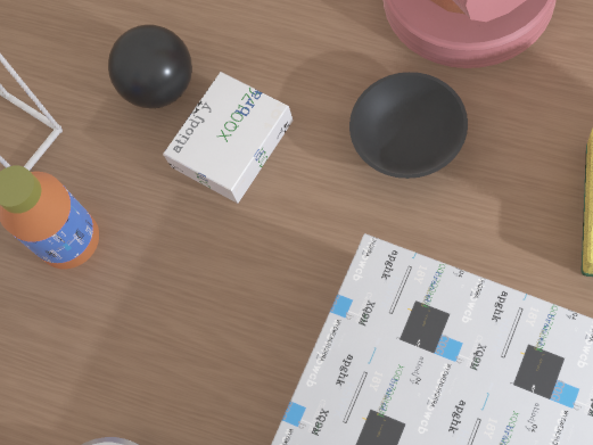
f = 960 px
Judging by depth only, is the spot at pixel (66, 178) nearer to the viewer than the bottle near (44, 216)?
No.

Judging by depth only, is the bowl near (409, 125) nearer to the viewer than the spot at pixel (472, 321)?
No.

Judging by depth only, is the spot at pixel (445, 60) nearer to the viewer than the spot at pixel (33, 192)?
No.

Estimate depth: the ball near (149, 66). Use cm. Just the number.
72.4

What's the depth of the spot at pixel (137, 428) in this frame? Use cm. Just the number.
68.9

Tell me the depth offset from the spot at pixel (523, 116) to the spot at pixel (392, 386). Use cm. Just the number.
-11.6

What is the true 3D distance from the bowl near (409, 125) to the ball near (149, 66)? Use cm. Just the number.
20.3

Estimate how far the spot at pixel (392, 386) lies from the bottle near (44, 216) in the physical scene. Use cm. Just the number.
26.4

